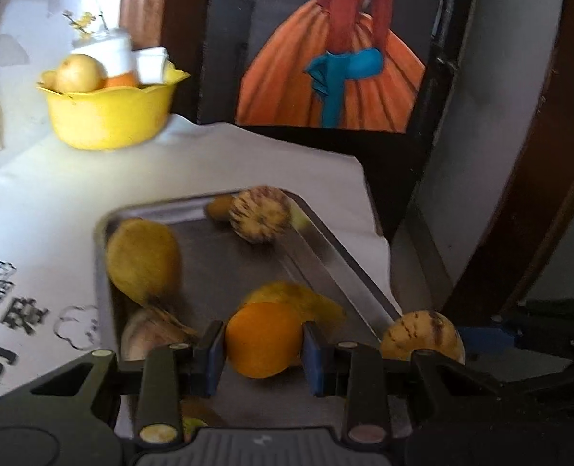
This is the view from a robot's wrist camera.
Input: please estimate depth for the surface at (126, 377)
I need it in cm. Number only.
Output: 8.6
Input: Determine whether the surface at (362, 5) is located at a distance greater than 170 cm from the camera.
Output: no
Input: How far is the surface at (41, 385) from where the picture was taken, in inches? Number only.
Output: 2.6
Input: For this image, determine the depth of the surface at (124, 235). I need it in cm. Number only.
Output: 22.1
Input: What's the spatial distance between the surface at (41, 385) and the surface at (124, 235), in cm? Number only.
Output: 16.6
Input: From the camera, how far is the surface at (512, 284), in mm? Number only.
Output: 735
